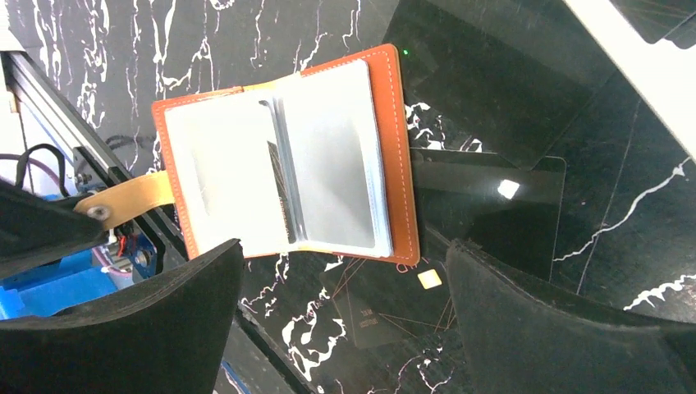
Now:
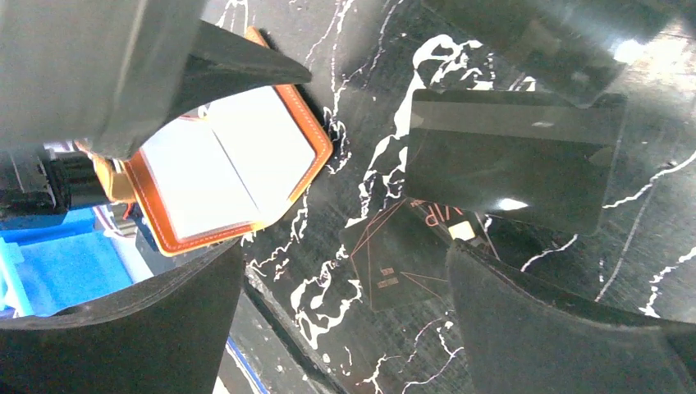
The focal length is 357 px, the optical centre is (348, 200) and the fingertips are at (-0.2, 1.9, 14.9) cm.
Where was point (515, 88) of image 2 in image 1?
[465, 149]
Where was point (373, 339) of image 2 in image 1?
[361, 373]
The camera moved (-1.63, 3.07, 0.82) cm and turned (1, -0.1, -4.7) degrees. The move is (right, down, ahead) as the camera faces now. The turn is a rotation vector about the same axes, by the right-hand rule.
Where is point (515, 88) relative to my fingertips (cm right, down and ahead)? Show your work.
Match in image 1: (465, 149)
Lens distortion: small
Corrected for the turn = (465, 149) rotated by (-1, 0.1, 4.7) degrees = (469, 165)
Disparity in y = 165 - 88 = 77 px
Pixels from centre = 165 - 200 = -35 px
Depth = (focal length * move down - pixels from centre * move ahead) / disparity = (357 * 3.07 - (-35) * 0.82) / 77 = (1095.99 - (-28.7)) / 77 = 1124.69 / 77 = 14.6 cm
Right of the camera ~ 7.0 cm
Down from the camera ~ -4.7 cm
From the fingertips = (right, down, depth) - fingertips = (7.0, -4.7, 14.6) - (-0.2, 1.9, 14.9) = (7.2, -6.6, -0.3) cm
Is that point where the fingertips would close? no
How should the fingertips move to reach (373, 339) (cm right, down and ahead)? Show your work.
Match in image 1: (361, 373)
Lens distortion: small
Corrected for the turn = (361, 373) rotated by (-1, 0.1, 4.7) degrees = (347, 381)
Disparity in y = 381 - 339 = 42 px
Pixels from centre = 381 - 200 = 181 px
Depth = (focal length * move down - pixels from centre * move ahead) / disparity = (357 * 3.07 - 181 * 0.82) / 42 = (1095.99 - 148.42) / 42 = 947.57 / 42 = 22.6 cm
Right of the camera = (x - centre x) * depth / focal length = (373 - 348) * 22.6 / 357 = 1.6 cm
Down from the camera = (y - centre y) * depth / focal length = (339 - 200) * 22.6 / 357 = 8.8 cm
From the fingertips = (right, down, depth) - fingertips = (1.6, 8.8, 22.6) - (-0.2, 1.9, 14.9) = (1.8, 6.9, 7.7) cm
Is that point where the fingertips would close? no
